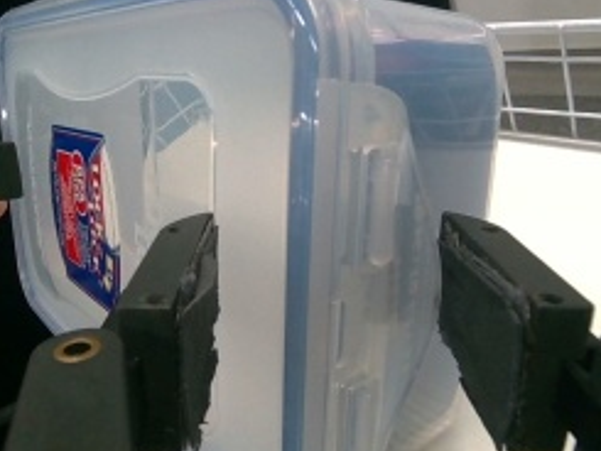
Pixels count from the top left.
- Give the 3D distance separating the surface at 104,69 and the container near 168,89.
Options: 5.3 cm | 3.7 cm
- 5.3 cm
- Give me the depth of the surface at 381,359.
Options: 9.9 cm | 5.8 cm | 17.1 cm | 29.3 cm
- 9.9 cm
- How far back from the lens is the container near 168,89?
Options: 19.2 cm | 11.9 cm
- 11.9 cm
- How far apart, point to point, are the surface at 528,430 and the surface at 158,180?
Options: 10.3 cm | 16.8 cm
- 10.3 cm
- Which is the more distant of the surface at 256,84 and the surface at 104,69?
Options: the surface at 256,84 | the surface at 104,69
- the surface at 104,69
- For this image, determine the depth of the surface at 528,430.
Options: 7.4 cm | 4.3 cm
- 7.4 cm
- At what distance from the camera does the surface at 165,359 appear?
Options: 3.2 cm | 6.9 cm | 14.7 cm
- 6.9 cm
